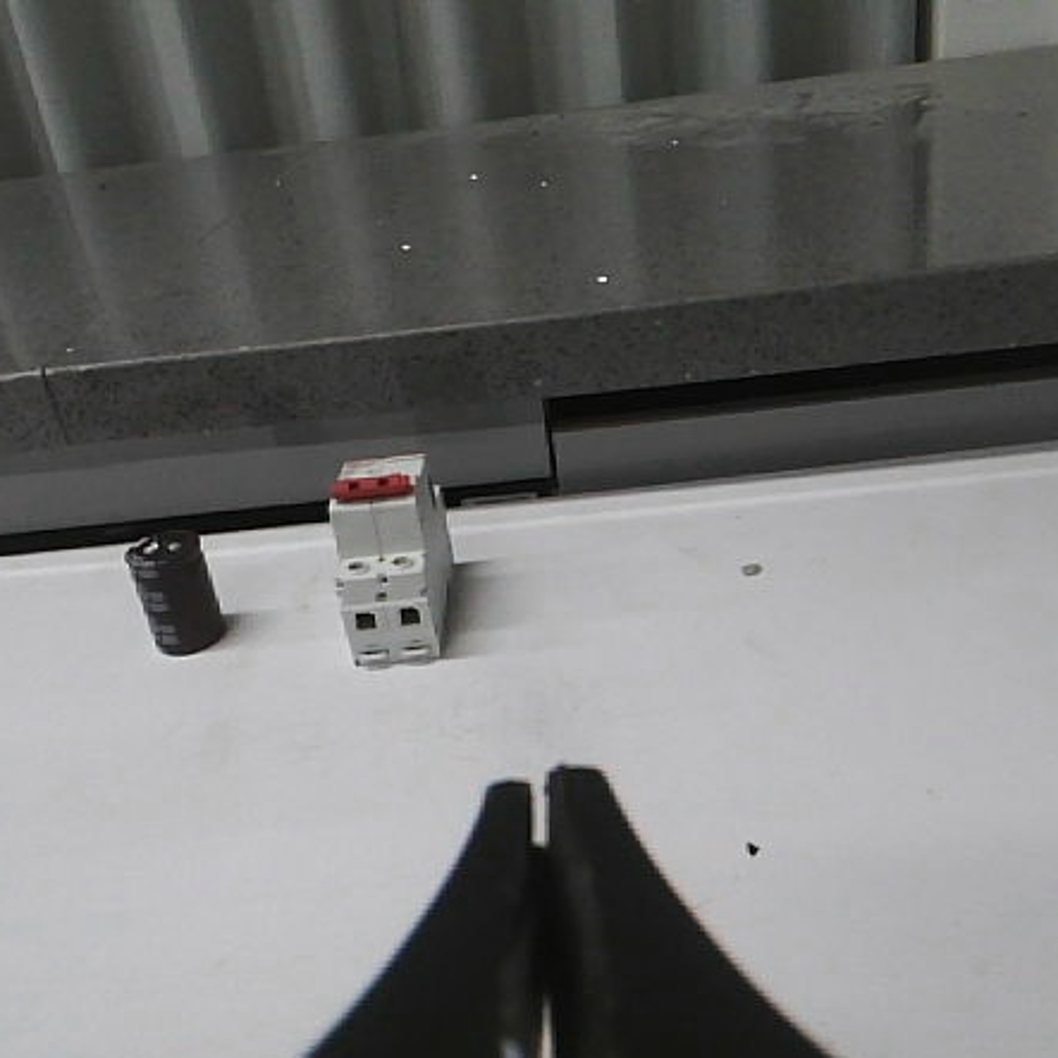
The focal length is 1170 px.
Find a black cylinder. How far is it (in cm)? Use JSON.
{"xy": [170, 574], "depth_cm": 47.5}
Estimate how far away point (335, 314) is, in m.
0.570
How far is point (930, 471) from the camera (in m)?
0.553
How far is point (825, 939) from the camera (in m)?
0.324
